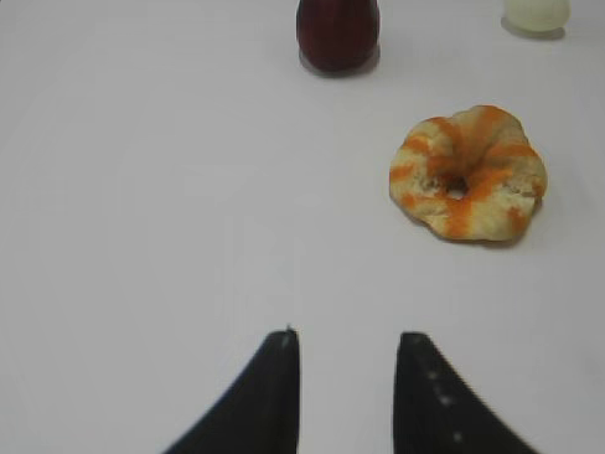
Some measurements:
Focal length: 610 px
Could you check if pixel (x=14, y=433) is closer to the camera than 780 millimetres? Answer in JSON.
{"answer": true}

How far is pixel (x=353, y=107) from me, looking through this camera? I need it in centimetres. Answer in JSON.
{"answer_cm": 47.1}

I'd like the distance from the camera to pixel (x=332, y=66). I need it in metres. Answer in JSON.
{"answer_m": 0.480}

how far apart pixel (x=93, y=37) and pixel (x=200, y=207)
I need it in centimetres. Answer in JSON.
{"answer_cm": 21.2}

